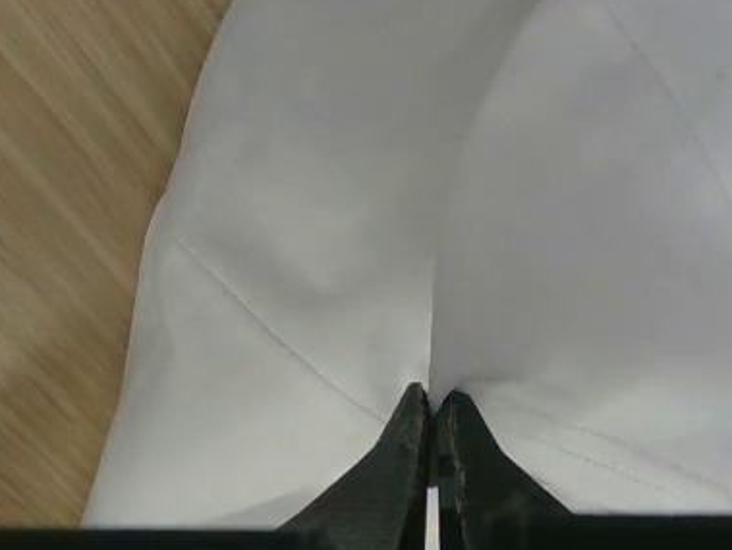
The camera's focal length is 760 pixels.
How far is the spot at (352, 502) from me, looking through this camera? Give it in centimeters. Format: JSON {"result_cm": 9.0}
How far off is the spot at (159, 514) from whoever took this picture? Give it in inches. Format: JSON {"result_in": 10.0}
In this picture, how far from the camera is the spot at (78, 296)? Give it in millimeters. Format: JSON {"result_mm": 223}
